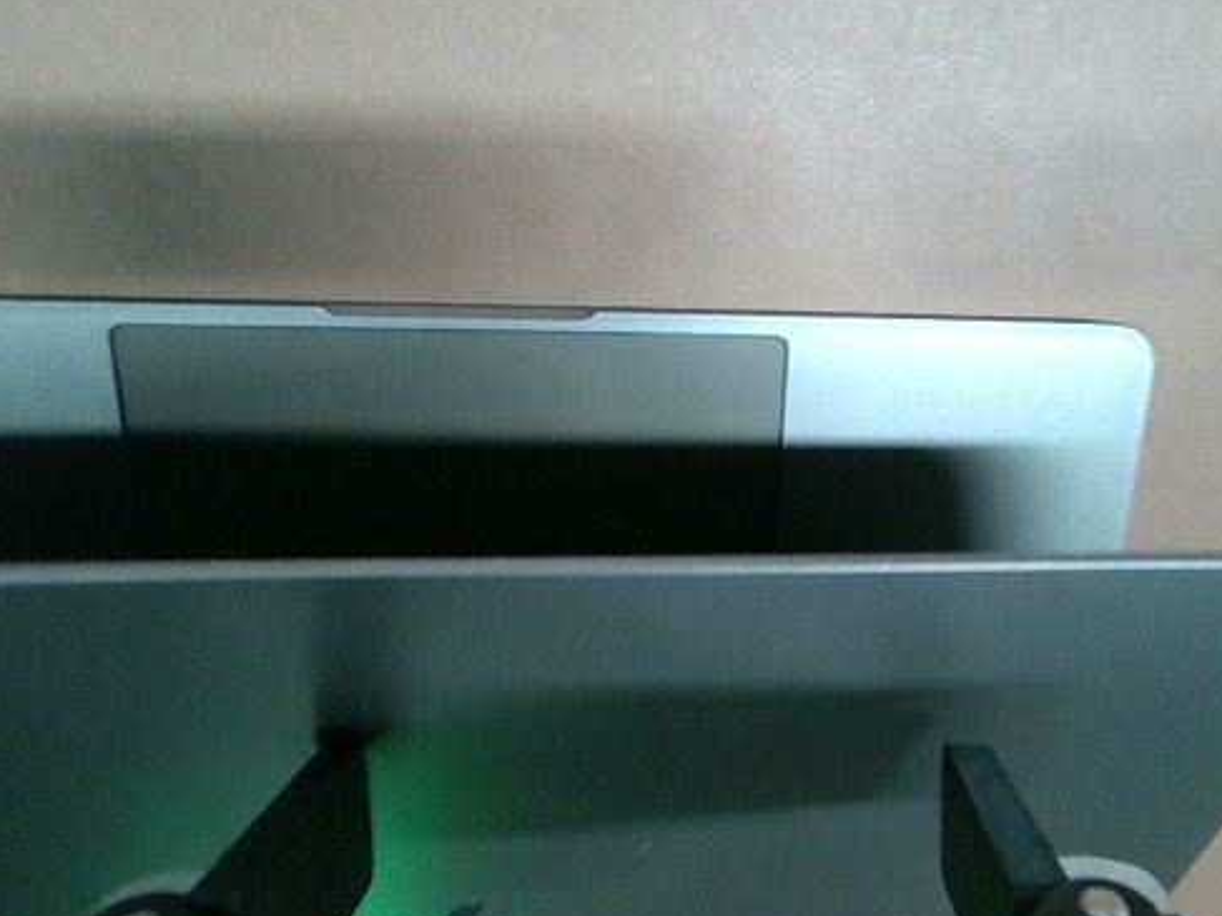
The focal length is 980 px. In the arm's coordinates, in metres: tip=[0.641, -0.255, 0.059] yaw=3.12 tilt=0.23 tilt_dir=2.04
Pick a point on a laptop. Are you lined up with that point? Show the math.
Laptop: pixel (666, 759)
Spot straight below the gripper: (659, 767)
Offset right in the image ≈ 0.001 m
Offset up in the image ≈ 0.008 m
Image right, in the arm's axes = (cos(yaw), sin(yaw)) = (cos(3.12), sin(3.12)) = (-1.000, 0.022)
Image up, in the arm's axes = (-sin(yaw), cos(yaw)) = (-0.022, -1.000)
Move = offset right * image right + offset up * image up = 0.001 * (-1.000, 0.022) + 0.008 * (-0.022, -1.000) = (-0.001, -0.008) m
New position = tip + move = (0.641, -0.255) + (-0.001, -0.008) = (0.640, -0.263) m
Length of the move = sqrt((-0.001)^2 + (-0.008)^2) = 0.008 m
Lined up (within 0.02 m)? 0.008 < 0.02, so yes
